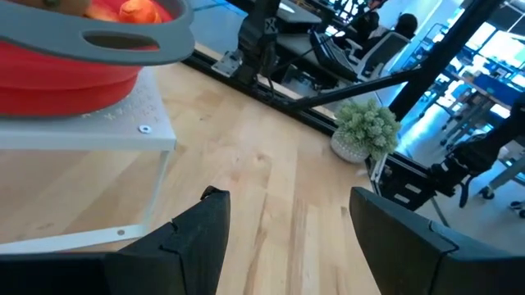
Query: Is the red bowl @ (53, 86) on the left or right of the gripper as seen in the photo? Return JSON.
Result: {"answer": "left"}
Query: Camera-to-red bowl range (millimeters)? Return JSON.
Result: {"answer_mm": 140}
